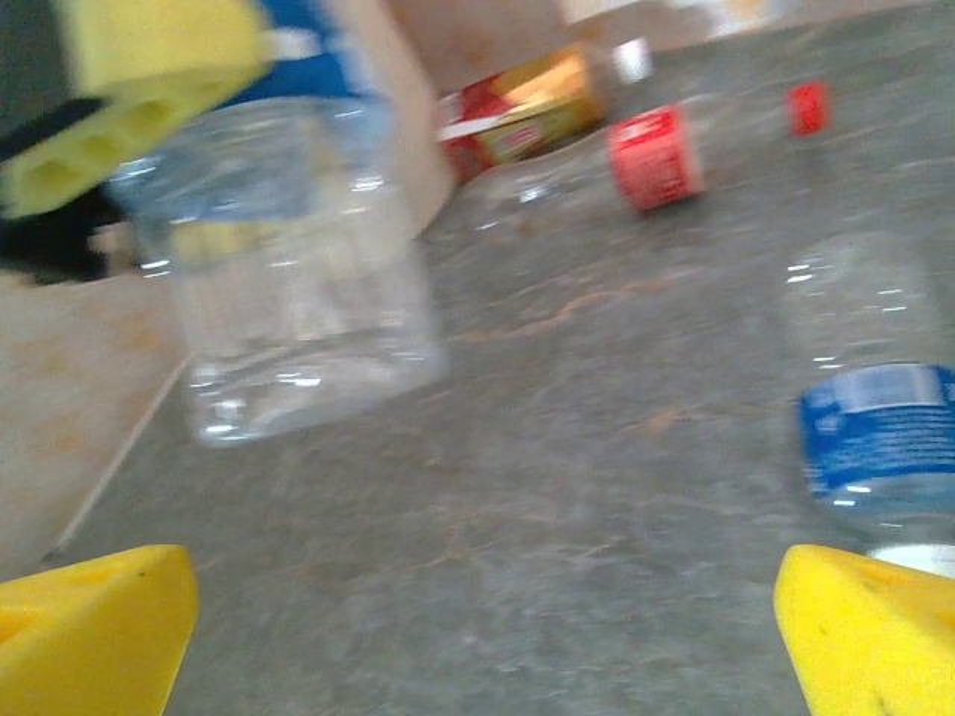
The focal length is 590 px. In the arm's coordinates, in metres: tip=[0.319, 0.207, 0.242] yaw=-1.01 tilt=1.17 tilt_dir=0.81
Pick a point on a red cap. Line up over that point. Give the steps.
Red cap: pixel (808, 100)
Spot straight below the gripper: (747, 706)
Gap right in the image ≈ 0.122 m
Gap up in the image ≈ 0.302 m
Image right, in the arm's axes = (cos(yaw), sin(yaw)) = (cos(-1.01), sin(-1.01)) = (0.532, -0.847)
Image up, in the arm's axes = (-sin(yaw), cos(yaw)) = (0.847, 0.532)
Move = gap right × image right + gap up × image up = 0.122 × (0.532, -0.847) + 0.302 × (0.847, 0.532) = (0.321, 0.057) m
Goal = tip + move = (0.319, 0.207) + (0.321, 0.057) = (0.640, 0.264) m
Distance to move = √(0.321² + 0.057²) = 0.326 m
Already lined up (within 0.02 m)? 0.326 ≥ 0.02, so no
